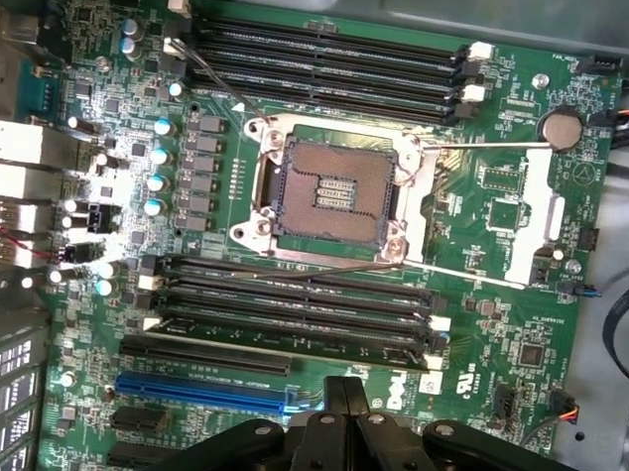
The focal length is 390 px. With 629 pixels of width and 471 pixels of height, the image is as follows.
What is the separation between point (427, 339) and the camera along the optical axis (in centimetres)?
20.0

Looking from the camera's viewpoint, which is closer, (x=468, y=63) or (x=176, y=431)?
(x=468, y=63)

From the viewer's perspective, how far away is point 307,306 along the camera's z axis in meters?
0.212

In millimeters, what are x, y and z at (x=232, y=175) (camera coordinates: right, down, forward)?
(-44, -32, 208)

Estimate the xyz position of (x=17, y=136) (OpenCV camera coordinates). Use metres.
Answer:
(-0.136, -0.045, 0.177)

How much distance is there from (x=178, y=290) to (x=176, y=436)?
0.275 ft

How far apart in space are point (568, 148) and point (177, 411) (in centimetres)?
25.6

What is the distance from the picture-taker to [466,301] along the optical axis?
0.697 feet

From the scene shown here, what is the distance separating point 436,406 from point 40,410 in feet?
0.724

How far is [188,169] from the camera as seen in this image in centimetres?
20.7

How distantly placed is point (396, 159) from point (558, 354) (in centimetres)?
14.2

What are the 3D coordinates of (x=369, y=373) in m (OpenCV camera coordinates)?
(0.030, 0.076, 0.215)

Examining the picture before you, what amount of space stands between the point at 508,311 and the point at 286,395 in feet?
0.426

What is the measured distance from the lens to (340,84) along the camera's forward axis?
204 mm

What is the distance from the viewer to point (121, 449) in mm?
209

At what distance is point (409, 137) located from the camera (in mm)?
207

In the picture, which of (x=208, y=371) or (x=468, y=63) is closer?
(x=468, y=63)

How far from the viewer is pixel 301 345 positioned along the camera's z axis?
0.193m

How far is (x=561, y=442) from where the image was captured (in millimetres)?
231
